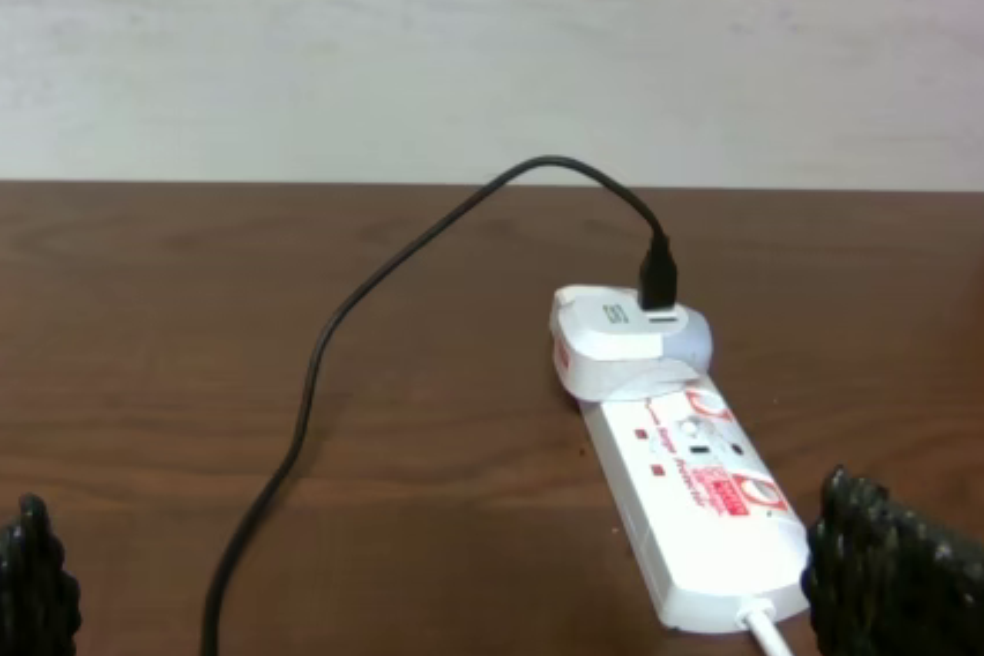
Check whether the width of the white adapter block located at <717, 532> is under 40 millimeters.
No
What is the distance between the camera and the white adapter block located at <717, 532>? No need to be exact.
Depth: 28 centimeters.
